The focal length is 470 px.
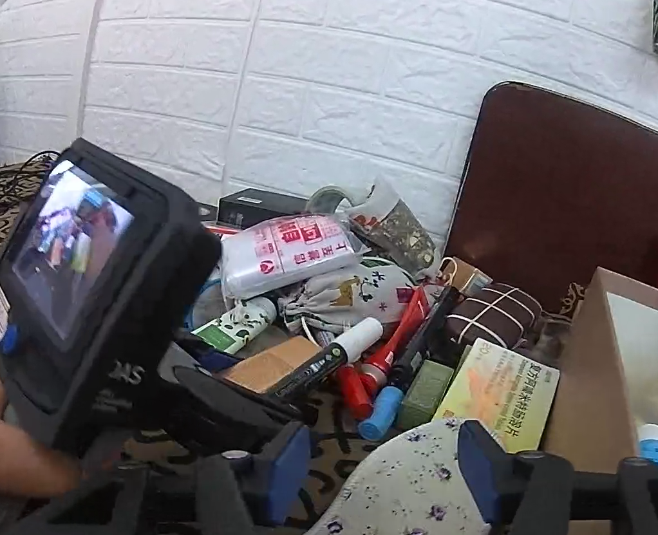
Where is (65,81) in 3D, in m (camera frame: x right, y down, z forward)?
(-0.434, -0.312, 0.664)

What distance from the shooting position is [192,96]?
0.59 m

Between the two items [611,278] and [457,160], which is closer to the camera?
[611,278]

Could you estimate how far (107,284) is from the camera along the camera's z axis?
12.3 centimetres

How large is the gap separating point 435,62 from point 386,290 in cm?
28.6

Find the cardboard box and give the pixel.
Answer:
[586,373]

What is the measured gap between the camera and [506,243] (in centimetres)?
49.1

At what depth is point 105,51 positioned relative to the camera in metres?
0.62

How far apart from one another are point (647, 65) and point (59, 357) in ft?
1.79

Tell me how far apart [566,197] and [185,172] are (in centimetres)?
47.6

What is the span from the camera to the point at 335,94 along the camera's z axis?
1.742 feet

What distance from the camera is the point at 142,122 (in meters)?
0.63

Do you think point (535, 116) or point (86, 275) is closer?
point (86, 275)

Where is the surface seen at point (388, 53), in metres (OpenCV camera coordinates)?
(0.060, -0.240, 0.496)

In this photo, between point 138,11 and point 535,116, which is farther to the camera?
point 138,11

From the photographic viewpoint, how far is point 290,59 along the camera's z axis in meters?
0.54

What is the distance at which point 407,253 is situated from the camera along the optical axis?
43.1 cm

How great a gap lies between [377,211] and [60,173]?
0.31 m
